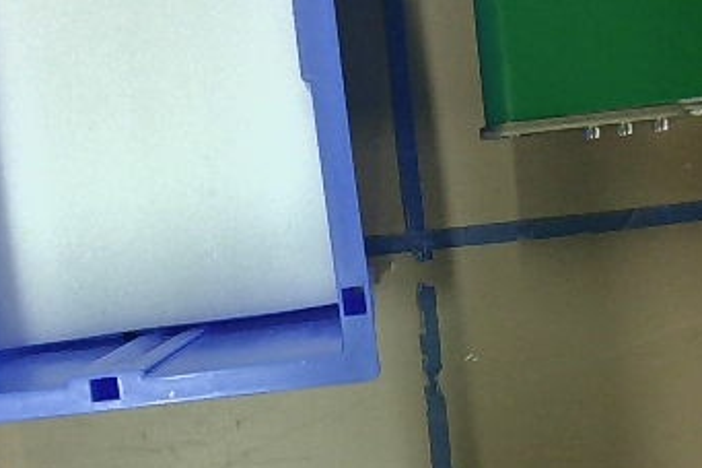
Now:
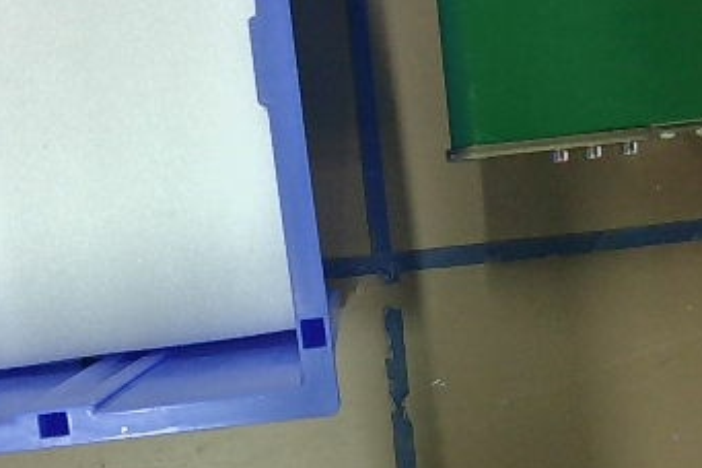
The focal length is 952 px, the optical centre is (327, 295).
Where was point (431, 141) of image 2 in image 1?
[464, 120]
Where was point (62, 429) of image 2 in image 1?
[113, 393]
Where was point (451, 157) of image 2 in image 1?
[485, 135]
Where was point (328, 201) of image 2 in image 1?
[363, 180]
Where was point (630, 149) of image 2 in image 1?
[661, 126]
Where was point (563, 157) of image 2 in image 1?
[594, 134]
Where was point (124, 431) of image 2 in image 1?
[172, 396]
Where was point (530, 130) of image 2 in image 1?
[562, 107]
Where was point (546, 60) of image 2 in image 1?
[579, 39]
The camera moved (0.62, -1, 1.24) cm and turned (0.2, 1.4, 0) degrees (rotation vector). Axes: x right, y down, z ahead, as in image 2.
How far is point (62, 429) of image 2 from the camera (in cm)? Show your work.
Match in image 1: (113, 393)
Lens distortion: small
Without the rotation = (113, 393) rotated by (-0.2, -1.4, 0) degrees = (88, 397)
Disparity in y = 397 - 429 = -32 px
Pixels from centre = 397 - 295 = 102 px
Depth = (focal length * move down - pixels from centre * move ahead) / disparity = (952 * (-1) - 102 * 1.24) / (-32) = (-952 - 126.48) / (-32) = -1078.48 / (-32) = 33.7 cm
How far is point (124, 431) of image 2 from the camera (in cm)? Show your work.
Match in image 1: (172, 396)
Lens distortion: small
Without the rotation = (172, 396) rotated by (-0.2, -1.4, 0) degrees = (148, 400)
Disparity in y = 400 - 431 = -31 px
Pixels from centre = 400 - 295 = 105 px
Depth = (focal length * move down - pixels from centre * move ahead) / disparity = (952 * (-1) - 105 * 1.24) / (-31) = (-952 - 130.2) / (-31) = -1082.2 / (-31) = 34.9 cm
